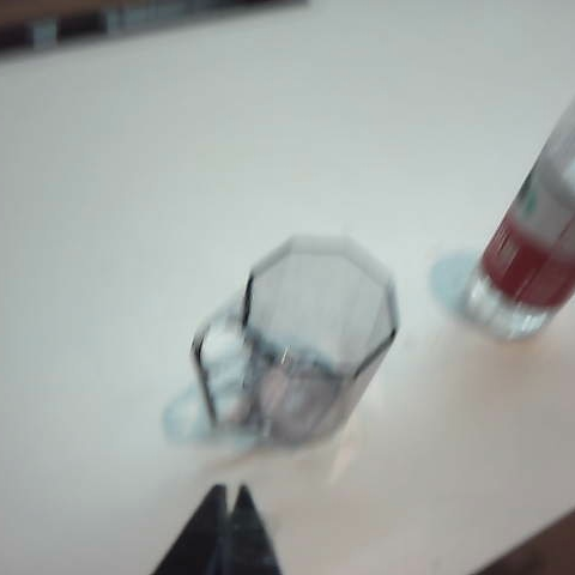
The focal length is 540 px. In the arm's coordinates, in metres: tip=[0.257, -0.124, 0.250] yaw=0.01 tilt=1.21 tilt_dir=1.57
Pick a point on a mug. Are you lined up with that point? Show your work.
Mug: pixel (303, 342)
Where the gripper would land, going straight down: below the image
Offset right in the image ≈ 0.029 m
Offset up in the image ≈ 0.185 m
Image right, in the arm's axes = (cos(yaw), sin(yaw)) = (cos(0.01), sin(0.01)) = (1.000, 0.010)
Image up, in the arm's axes = (-sin(yaw), cos(yaw)) = (-0.010, 1.000)
Move = offset right * image right + offset up * image up = 0.029 * (1.000, 0.010) + 0.185 * (-0.010, 1.000) = (0.027, 0.185) m
Target = tip + move = (0.257, -0.124) + (0.027, 0.185) = (0.284, 0.061) m
Distance to move = sqrt(0.027^2 + 0.185^2) = 0.187 m
Lined up (within 0.02 m)? 0.187 >= 0.02, so no
